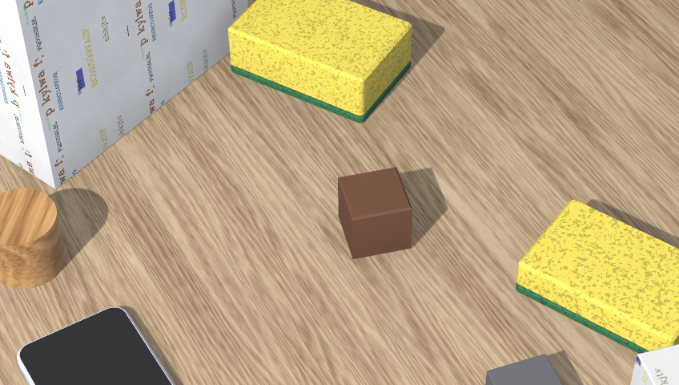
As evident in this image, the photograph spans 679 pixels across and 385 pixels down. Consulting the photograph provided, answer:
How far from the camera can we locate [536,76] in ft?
3.471

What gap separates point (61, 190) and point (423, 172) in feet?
0.791

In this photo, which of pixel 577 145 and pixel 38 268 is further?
pixel 577 145

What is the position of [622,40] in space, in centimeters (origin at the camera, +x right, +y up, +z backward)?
(20.7, 11.1, -108.4)

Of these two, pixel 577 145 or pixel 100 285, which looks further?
pixel 577 145

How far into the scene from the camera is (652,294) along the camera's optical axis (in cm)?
88.2

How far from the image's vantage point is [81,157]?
991 millimetres

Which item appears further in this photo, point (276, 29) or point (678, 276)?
point (276, 29)

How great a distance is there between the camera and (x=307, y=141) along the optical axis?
3.328 feet

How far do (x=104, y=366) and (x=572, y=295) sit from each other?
0.280 m

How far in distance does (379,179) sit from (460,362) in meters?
0.129

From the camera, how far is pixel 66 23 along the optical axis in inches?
36.11

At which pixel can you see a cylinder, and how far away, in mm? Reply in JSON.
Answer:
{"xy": [29, 239], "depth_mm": 899}

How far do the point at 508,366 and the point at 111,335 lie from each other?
0.237 m

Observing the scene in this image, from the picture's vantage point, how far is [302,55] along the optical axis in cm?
101.4

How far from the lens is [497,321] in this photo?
904 millimetres

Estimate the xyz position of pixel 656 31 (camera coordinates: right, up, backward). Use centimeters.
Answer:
(23.3, 11.8, -109.1)

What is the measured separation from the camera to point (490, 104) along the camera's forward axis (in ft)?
3.406
